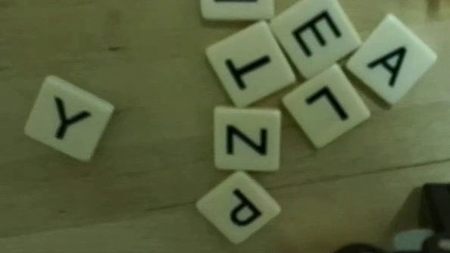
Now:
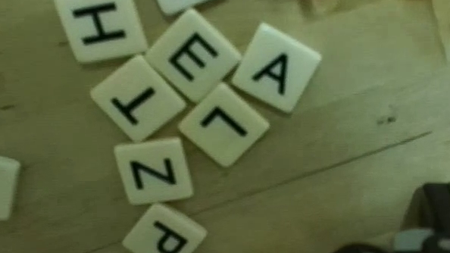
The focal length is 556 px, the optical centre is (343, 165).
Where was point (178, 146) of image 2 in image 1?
[277, 118]
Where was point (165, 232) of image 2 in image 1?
[242, 202]
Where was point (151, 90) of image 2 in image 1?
[267, 58]
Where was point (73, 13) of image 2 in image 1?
out of view
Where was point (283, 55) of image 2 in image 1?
[402, 49]
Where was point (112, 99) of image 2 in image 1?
[226, 60]
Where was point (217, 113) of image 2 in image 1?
[324, 92]
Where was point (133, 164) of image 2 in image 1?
[229, 128]
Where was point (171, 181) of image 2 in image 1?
[262, 152]
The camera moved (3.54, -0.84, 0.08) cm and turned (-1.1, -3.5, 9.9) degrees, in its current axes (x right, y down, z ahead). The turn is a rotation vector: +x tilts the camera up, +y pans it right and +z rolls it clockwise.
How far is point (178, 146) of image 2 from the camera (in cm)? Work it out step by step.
Match in image 1: (277, 118)
Lens distortion: small
Corrected for the turn = (277, 118) rotated by (1.1, 3.5, -9.9) degrees = (303, 117)
Parallax in x = 303 - 178 = 125 px
Pixels from centre = 303 - 343 = -40 px
Depth = (focal length × move right - pixels from centre × move ahead) / parallax = (556 × 3.54 - (-40) × 0.08) / 125 = (1968.24 - (-3.2)) / 125 = 1971.44 / 125 = 15.8 cm
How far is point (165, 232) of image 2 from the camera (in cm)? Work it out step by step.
Match in image 1: (242, 202)
Lens distortion: small
Corrected for the turn = (242, 202) rotated by (1.1, 3.5, -9.9) degrees = (284, 205)
Parallax in x = 284 - 165 = 119 px
Pixels from centre = 284 - 343 = -59 px
Depth = (focal length × move right - pixels from centre × move ahead) / parallax = (556 × 3.54 - (-59) × 0.08) / 119 = (1968.24 - (-4.72)) / 119 = 1972.96 / 119 = 16.6 cm
